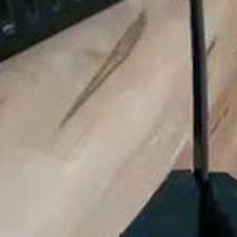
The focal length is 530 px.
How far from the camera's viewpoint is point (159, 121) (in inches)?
8.51

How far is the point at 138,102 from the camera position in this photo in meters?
0.227

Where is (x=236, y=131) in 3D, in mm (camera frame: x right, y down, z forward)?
(47, 5, 208)

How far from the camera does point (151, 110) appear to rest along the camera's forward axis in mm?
222

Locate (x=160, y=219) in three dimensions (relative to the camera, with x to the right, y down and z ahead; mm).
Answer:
(7, 15, 81)

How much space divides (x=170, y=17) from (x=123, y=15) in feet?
0.084

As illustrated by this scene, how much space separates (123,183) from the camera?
0.191 m

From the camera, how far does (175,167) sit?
0.196 meters

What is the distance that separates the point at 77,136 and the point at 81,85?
0.034 m

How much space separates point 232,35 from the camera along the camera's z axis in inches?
10.38

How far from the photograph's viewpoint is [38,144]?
0.211 metres

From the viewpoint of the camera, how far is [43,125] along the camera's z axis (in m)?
0.219

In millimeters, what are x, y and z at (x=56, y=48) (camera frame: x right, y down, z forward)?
(-30, -35, 264)

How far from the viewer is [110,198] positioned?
18.6 centimetres
